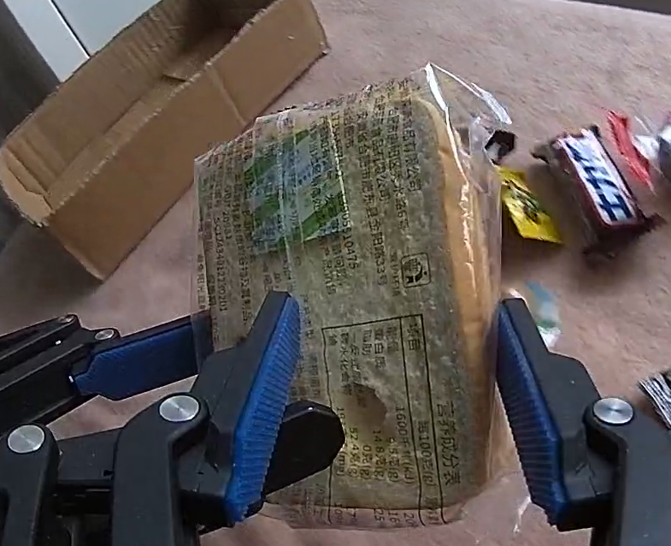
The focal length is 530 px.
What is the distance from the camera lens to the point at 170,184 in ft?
1.099

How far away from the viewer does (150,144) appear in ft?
1.009

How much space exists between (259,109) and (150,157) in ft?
0.305

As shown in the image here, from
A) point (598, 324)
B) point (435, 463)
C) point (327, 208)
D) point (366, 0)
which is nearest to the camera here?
point (435, 463)

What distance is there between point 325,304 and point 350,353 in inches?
0.54

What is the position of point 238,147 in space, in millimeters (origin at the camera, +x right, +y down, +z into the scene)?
(-28, -35, 148)

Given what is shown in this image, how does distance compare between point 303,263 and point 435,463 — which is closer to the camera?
point 435,463

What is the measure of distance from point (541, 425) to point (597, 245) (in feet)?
0.522

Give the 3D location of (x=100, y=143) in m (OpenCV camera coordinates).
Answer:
(-0.212, -0.106, 0.427)

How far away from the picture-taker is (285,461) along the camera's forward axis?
0.111 meters

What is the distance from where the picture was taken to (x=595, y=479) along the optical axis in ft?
0.224

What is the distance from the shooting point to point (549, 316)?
0.215 metres

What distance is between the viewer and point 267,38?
1.107 ft

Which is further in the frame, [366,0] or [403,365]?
[366,0]

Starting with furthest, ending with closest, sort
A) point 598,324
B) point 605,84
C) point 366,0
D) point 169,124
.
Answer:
point 366,0
point 169,124
point 605,84
point 598,324

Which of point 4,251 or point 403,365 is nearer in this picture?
point 403,365

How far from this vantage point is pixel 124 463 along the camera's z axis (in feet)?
0.233

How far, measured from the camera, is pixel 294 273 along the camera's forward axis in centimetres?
13.2

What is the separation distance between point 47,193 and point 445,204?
0.418m

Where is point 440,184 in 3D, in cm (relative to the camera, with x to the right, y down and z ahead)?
(2.3, -1.9, 11.1)

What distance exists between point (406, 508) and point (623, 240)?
160 millimetres

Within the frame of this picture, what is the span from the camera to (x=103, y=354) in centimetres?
14.9

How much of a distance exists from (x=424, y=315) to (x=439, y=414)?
2.2 cm
